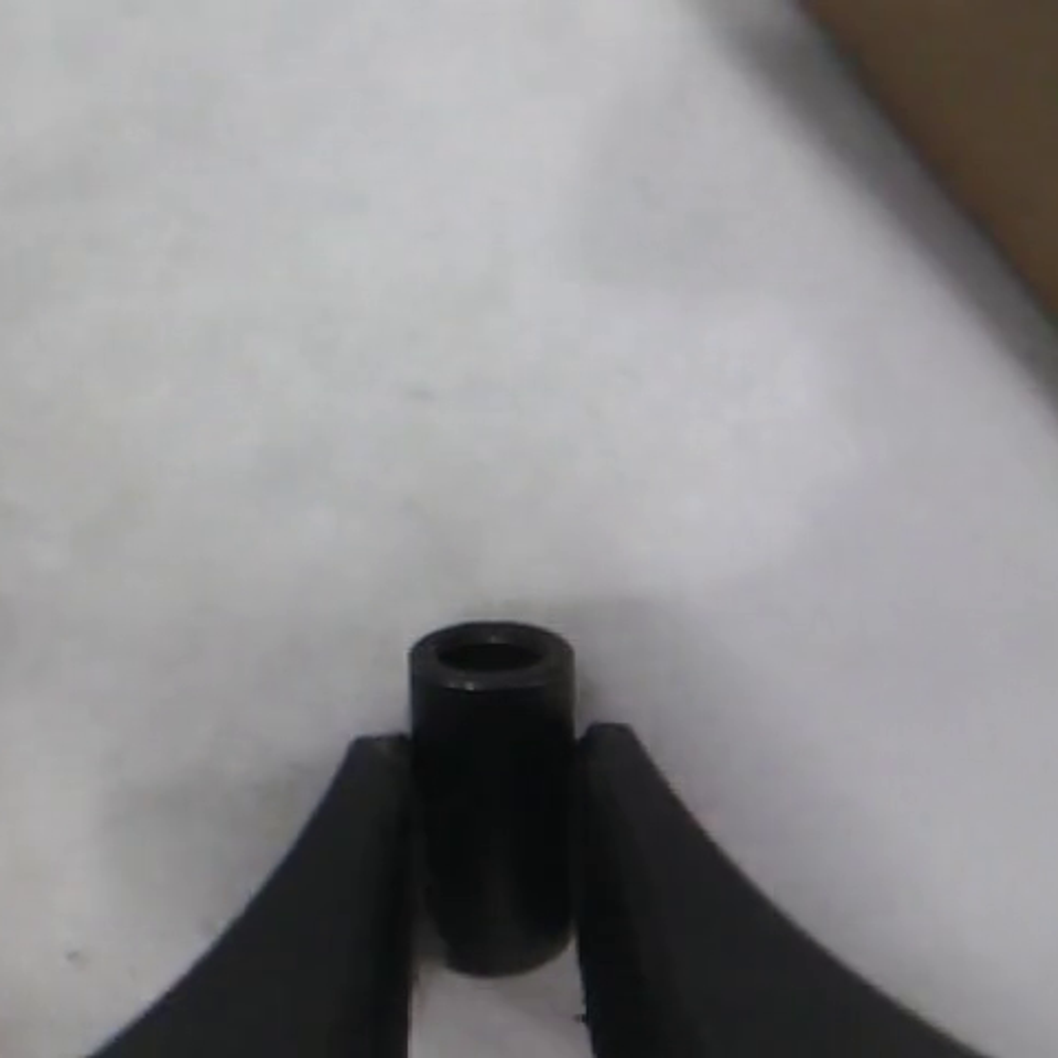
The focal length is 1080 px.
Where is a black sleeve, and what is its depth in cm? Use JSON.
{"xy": [494, 827], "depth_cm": 10.7}
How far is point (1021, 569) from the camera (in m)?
0.132
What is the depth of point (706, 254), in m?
0.121
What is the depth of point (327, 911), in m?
0.083
